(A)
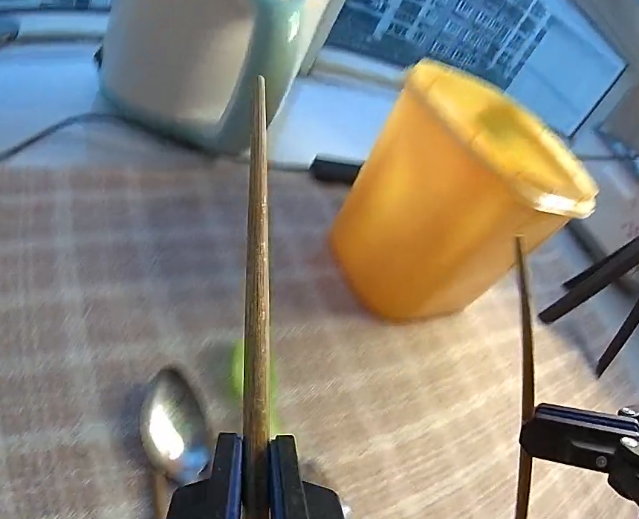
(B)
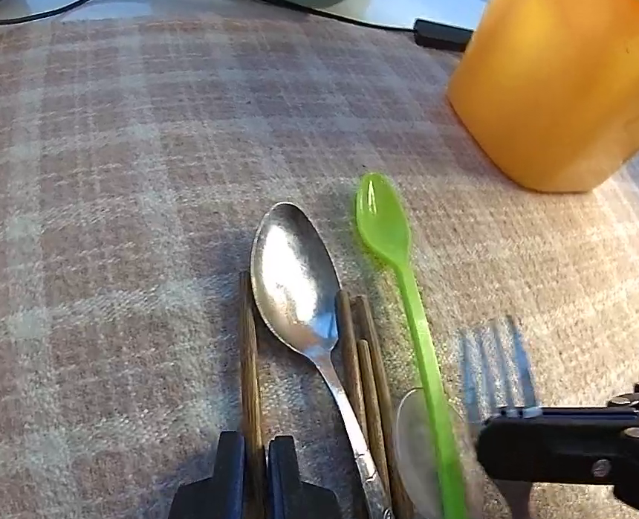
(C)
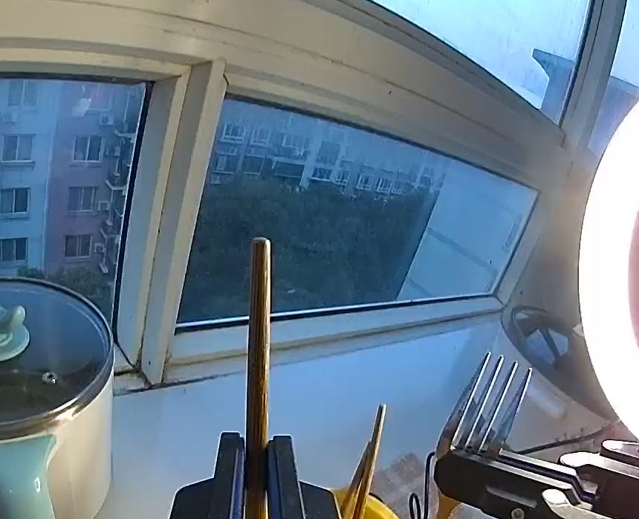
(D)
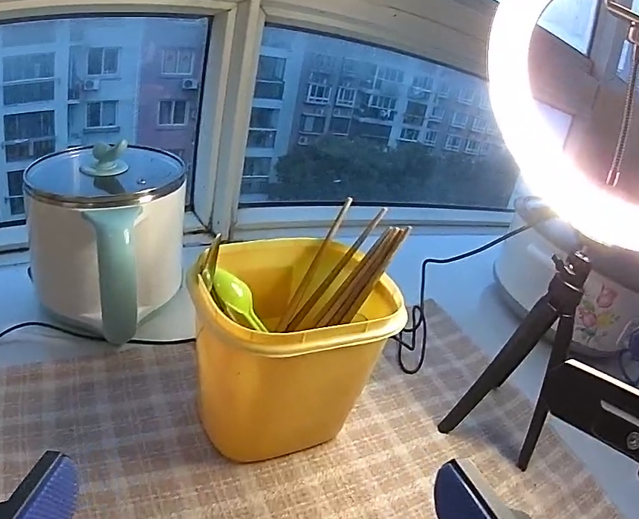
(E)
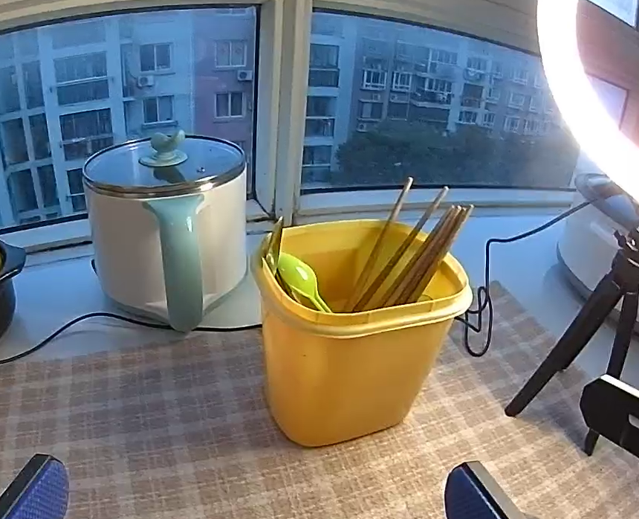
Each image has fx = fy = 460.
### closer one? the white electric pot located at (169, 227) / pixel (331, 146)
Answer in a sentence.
The white electric pot located at (169, 227) is the nearer one.

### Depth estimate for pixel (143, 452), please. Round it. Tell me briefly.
Looks like 12 inches.

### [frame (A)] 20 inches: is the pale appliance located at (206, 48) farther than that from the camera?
no

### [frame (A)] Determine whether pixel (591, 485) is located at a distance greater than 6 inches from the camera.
yes

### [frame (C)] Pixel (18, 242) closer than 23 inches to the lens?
yes

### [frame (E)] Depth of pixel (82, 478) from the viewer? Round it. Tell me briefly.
Roughly 11 inches.

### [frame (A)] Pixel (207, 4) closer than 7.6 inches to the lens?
no

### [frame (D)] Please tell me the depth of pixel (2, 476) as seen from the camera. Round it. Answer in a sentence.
It's about 10 inches away.

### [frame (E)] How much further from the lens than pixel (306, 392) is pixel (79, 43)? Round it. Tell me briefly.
7 inches.

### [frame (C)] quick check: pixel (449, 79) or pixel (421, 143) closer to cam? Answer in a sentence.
Pixel (449, 79) is closest.

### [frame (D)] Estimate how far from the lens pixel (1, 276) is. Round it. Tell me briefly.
Roughly 18 inches.

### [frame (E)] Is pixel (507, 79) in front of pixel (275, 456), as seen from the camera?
no

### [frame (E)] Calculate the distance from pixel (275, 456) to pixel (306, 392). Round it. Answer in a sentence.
They're about 3 inches apart.

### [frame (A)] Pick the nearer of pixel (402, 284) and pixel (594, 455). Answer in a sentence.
That's pixel (594, 455).

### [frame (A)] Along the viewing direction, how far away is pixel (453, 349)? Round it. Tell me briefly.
Roughly 13 inches.

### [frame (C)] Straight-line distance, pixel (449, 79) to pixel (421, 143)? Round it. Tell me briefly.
Around 5 inches, point to point.

